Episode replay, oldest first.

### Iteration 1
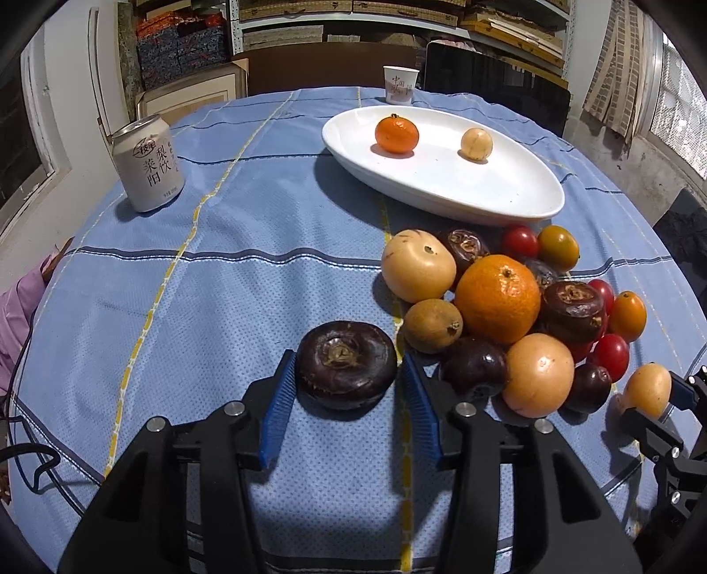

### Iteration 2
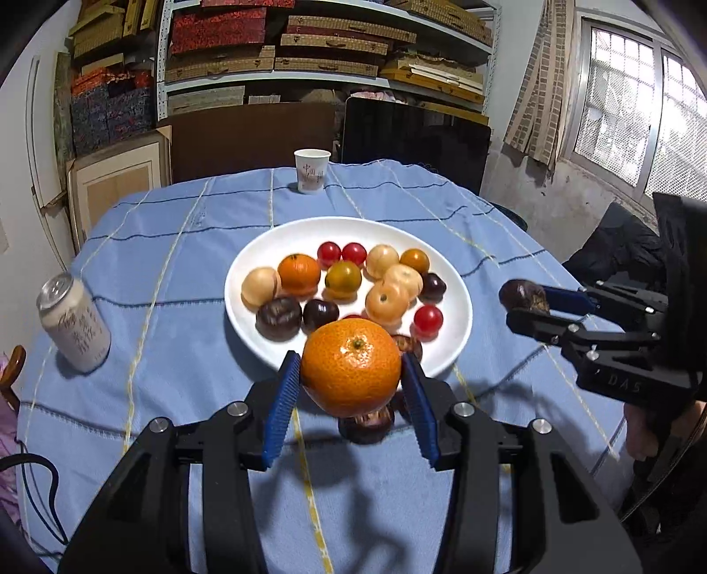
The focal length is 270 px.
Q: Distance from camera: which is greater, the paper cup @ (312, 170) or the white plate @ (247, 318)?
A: Probably the paper cup.
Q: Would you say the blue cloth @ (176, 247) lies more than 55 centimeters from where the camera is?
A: Nope
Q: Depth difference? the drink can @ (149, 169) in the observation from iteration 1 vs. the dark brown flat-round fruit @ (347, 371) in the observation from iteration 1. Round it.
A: That's about 7 centimeters.
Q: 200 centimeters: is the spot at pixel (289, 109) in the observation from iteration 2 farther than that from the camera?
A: Nope
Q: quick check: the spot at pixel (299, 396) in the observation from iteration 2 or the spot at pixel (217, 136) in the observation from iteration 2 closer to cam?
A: That would be the spot at pixel (299, 396) in the observation from iteration 2.
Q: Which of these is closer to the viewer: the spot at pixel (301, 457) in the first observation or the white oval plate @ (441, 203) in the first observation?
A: That's the spot at pixel (301, 457) in the first observation.
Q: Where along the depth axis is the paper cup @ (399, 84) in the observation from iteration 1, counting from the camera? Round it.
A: About 41 centimeters from the camera.
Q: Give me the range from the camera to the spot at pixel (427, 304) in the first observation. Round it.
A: That's 12 centimeters.
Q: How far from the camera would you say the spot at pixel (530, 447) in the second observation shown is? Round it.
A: Its depth is about 5 centimeters.
